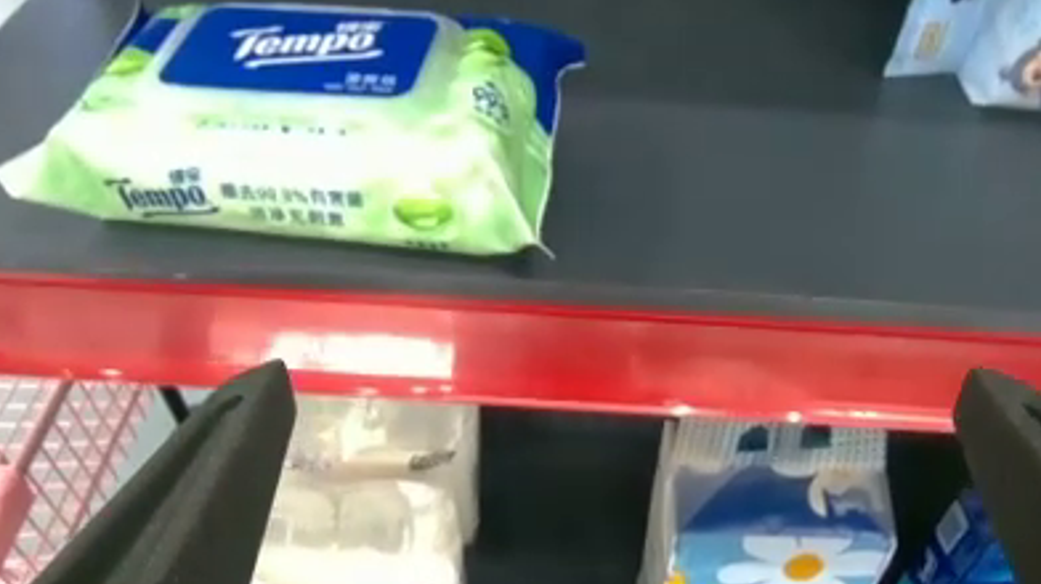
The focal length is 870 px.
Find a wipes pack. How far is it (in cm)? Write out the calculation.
Position in the image: (272, 118)
Opposite edges: (80, 98), (550, 142)
Size in pixels = √((550 − 80)² + (142 − 98)²) = 472 px
Physical size ≈ 17.2 cm
Depth = focal length × physical size / size in pixels = 870 × 17.2 / 472 = 31.7 cm
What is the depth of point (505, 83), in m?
0.324
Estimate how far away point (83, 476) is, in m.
0.633
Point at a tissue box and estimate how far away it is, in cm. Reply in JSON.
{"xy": [774, 513], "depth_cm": 51.6}
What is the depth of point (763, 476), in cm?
52.9
